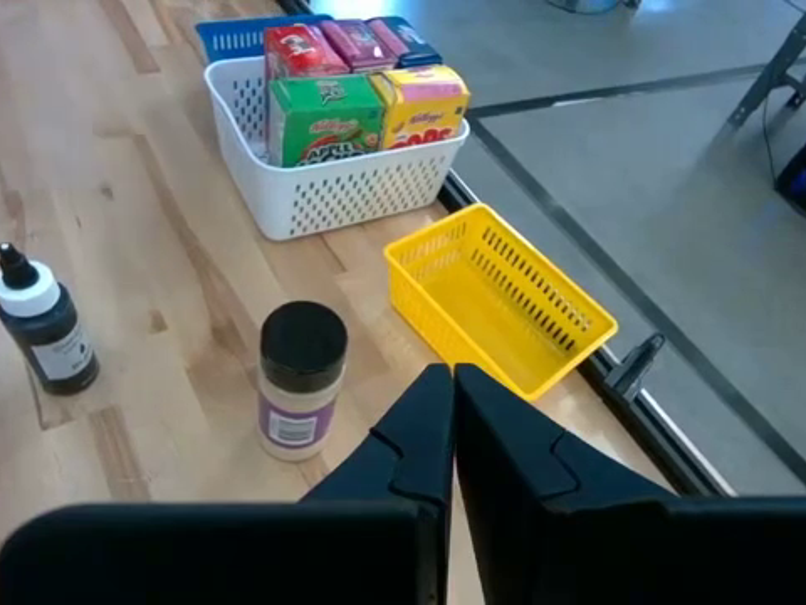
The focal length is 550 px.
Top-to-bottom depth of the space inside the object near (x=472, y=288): 5.5cm
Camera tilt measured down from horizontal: 50 deg
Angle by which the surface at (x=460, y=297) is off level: 3 deg
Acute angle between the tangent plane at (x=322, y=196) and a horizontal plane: 83 deg
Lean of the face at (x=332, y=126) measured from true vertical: 2 deg
